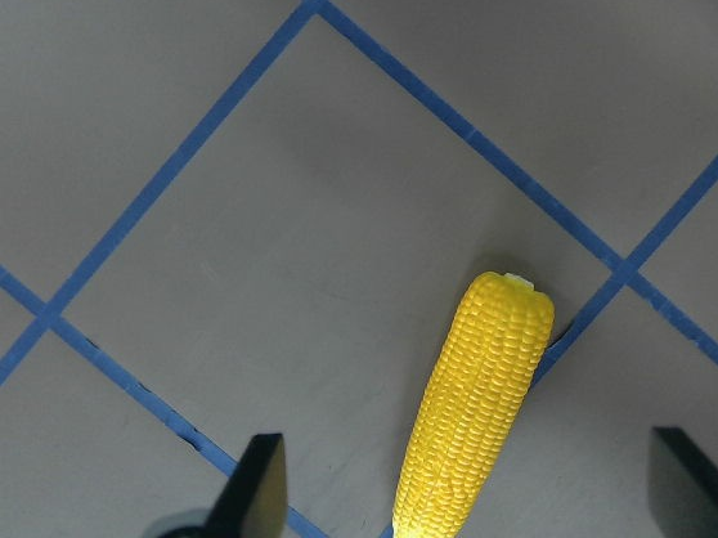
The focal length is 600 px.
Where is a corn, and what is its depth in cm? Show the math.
Location: (502, 326)
Endpoints: (425, 394), (510, 428)
Apparent span = √((510 - 425)² + (428 - 394)²) = 92 px
Real span ≈ 4.8 cm
Distance = focal length × real span / apparent span = 600 × 4.8 / 92 = 31.3 cm
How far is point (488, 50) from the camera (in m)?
0.340
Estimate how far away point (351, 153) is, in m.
0.342
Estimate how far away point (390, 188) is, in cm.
34.4
